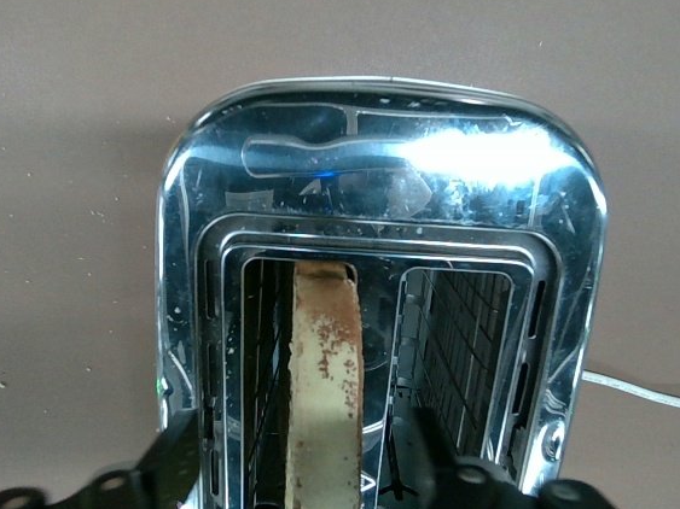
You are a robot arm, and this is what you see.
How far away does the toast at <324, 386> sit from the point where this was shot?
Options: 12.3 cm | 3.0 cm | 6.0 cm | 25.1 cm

12.3 cm

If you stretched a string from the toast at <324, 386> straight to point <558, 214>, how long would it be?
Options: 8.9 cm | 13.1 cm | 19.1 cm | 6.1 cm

8.9 cm

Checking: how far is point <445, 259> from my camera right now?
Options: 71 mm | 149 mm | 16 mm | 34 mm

149 mm

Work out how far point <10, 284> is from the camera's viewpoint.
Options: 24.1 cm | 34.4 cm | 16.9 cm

34.4 cm

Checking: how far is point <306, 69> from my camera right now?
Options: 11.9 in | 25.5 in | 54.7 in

11.9 in

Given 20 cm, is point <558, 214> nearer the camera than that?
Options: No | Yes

Yes

